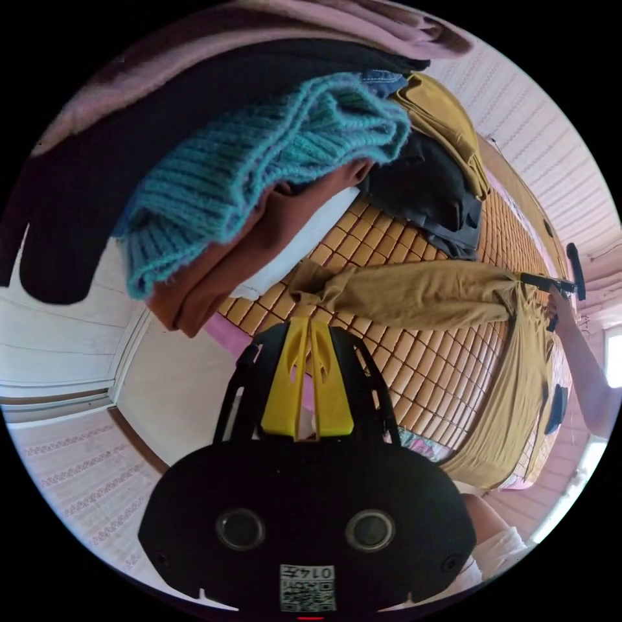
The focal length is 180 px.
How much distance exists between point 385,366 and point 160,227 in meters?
0.268

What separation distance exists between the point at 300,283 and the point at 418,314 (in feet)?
0.572

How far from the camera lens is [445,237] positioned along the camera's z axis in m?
0.242

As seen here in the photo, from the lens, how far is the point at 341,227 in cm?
25.3

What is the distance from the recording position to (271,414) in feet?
0.207

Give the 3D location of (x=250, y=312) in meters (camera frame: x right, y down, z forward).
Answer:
(-0.081, -0.006, 0.224)

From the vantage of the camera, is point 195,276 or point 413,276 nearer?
point 195,276

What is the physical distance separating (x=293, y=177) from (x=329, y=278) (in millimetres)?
152

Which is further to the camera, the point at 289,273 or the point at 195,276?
the point at 289,273

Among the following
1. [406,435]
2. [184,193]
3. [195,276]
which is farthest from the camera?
[406,435]

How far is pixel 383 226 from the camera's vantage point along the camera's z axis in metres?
0.259

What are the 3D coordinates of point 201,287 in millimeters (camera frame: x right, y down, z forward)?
(-70, -19, 100)

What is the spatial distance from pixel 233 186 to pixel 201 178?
0.024m

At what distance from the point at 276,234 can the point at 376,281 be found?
174 millimetres

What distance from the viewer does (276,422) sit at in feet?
0.199

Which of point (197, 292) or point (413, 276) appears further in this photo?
point (413, 276)

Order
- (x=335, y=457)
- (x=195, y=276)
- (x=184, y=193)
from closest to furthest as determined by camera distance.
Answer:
(x=335, y=457)
(x=184, y=193)
(x=195, y=276)

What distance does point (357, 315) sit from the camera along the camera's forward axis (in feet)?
0.766

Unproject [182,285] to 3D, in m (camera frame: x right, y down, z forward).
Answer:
(-0.077, -0.019, 0.090)

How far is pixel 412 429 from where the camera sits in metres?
0.216

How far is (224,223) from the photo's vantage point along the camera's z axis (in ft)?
0.233

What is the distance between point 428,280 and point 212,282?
0.284m

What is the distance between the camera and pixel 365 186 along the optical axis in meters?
0.188
